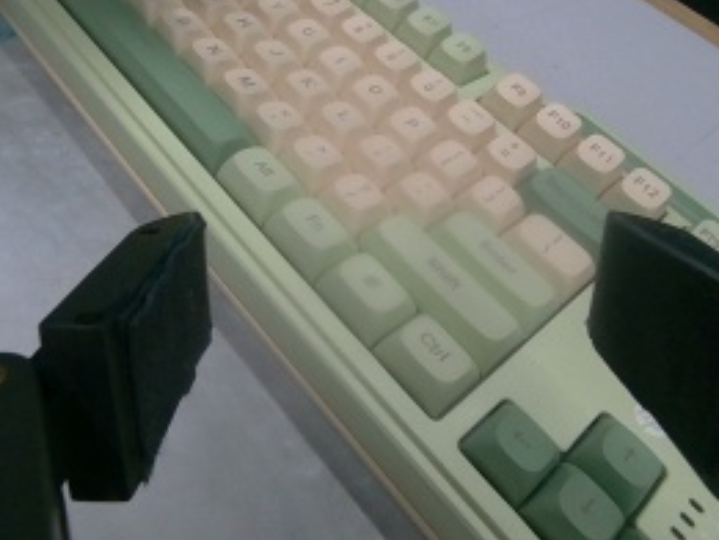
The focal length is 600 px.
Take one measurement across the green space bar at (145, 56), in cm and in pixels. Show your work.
Real span: about 1.8 cm
Endpoints: (124, 76), (163, 41)
Span in pixels = sqrt((163 - 124)^2 + (76 - 41)^2) = 52 px
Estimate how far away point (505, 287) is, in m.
0.165
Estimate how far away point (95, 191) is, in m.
0.190
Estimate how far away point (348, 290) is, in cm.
15.5
